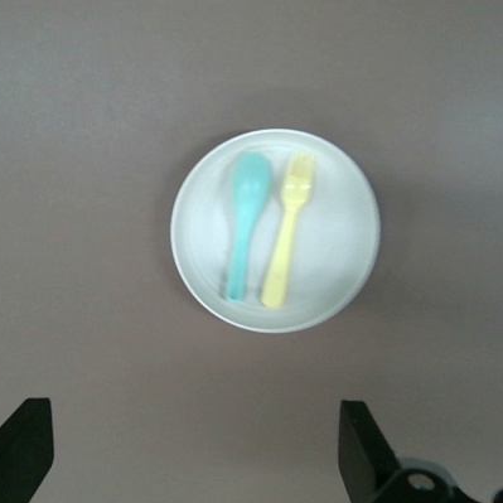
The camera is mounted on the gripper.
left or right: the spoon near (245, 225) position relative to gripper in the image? Right.
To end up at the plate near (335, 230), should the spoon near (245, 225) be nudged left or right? Right.
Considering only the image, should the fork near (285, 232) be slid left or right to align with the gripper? Left.
